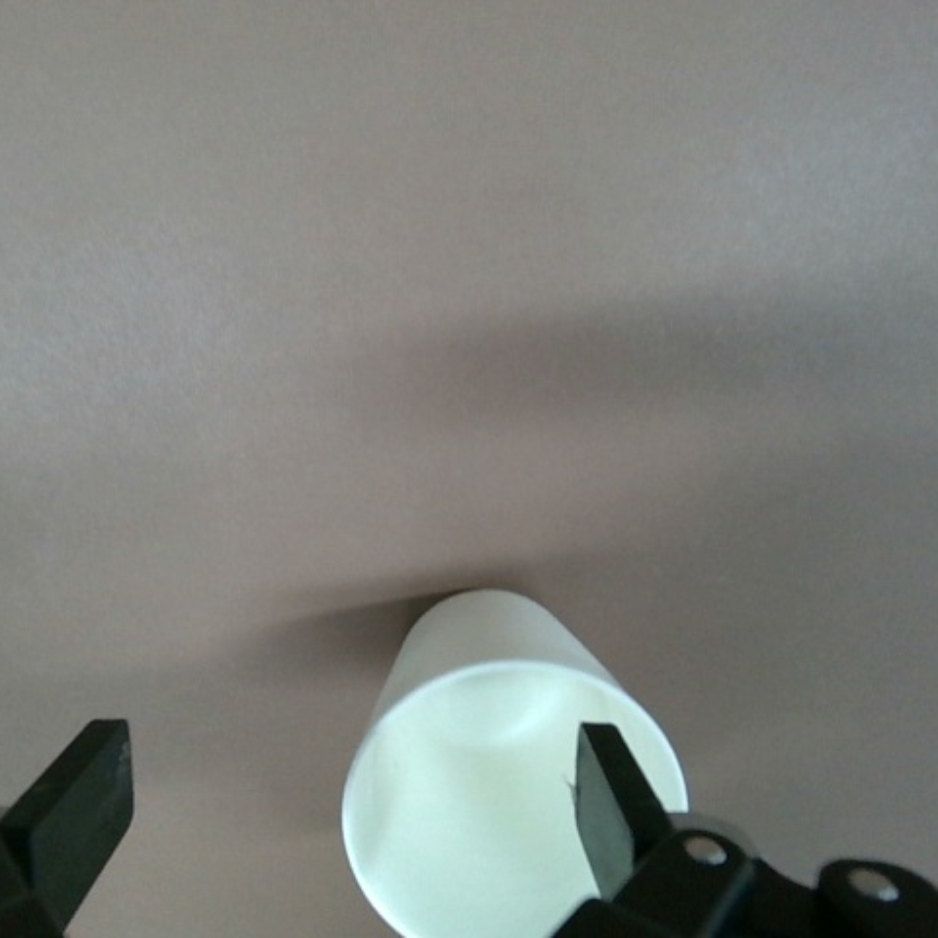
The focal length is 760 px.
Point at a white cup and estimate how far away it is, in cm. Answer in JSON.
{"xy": [462, 841], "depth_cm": 20.6}
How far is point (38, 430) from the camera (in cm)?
23.7
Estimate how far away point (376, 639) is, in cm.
24.8
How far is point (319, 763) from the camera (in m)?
0.256
